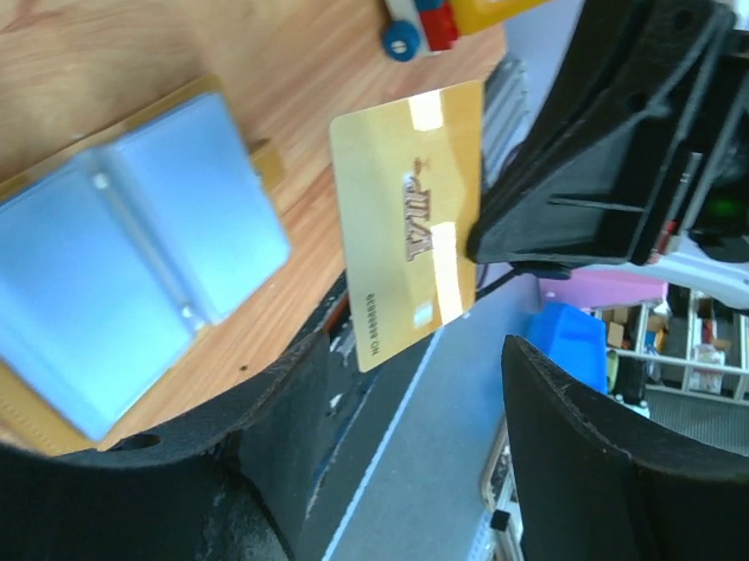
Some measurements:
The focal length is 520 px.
Query: Hey, is the hand aimed at the gold card at <405, 145> to within about 1.9 cm? Answer yes or no.
Result: no
Query: How far does the arm still need to advance before the fingertips are even with the gold card at <405, 145> in centimetres? Answer in a sentence.
Result: The gold card at <405, 145> is 3.7 cm ahead.
